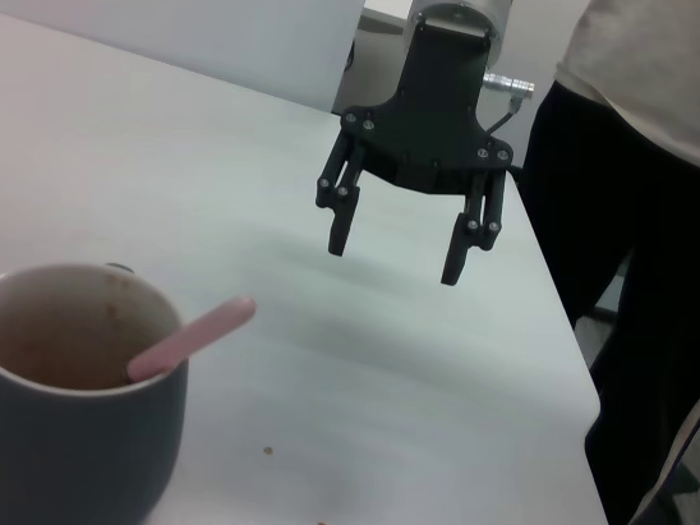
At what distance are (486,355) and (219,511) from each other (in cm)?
22.4

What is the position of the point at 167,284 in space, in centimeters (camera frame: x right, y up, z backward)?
(-10.9, -1.3, -46.2)

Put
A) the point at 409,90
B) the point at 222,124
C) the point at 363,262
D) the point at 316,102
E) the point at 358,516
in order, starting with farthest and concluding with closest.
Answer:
the point at 316,102 > the point at 222,124 > the point at 363,262 > the point at 409,90 > the point at 358,516

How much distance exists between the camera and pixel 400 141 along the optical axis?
0.43 meters

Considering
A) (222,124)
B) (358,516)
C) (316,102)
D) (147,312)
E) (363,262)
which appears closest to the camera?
(147,312)

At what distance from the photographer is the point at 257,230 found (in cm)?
55.1

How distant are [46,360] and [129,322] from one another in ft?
0.14

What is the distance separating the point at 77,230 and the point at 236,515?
0.23 meters

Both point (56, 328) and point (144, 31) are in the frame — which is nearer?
point (56, 328)

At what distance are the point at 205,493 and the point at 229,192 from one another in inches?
11.55

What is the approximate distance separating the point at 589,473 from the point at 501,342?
11.1cm

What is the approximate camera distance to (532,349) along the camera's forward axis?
52.5cm

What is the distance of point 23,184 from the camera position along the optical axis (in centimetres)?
50.8

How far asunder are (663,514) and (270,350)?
1.10 m

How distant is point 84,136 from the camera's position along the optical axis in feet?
1.95

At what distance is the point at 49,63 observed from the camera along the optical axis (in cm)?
69.0

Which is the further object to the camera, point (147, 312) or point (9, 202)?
point (9, 202)

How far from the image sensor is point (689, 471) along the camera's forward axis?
1453 mm

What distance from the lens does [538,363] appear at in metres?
0.51

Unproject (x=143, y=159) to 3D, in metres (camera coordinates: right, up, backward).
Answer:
(-0.157, 0.079, -0.590)

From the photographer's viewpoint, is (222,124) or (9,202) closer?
(9,202)

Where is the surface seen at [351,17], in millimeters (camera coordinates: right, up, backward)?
(2, 237, -752)

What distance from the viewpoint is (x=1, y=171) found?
0.51 meters
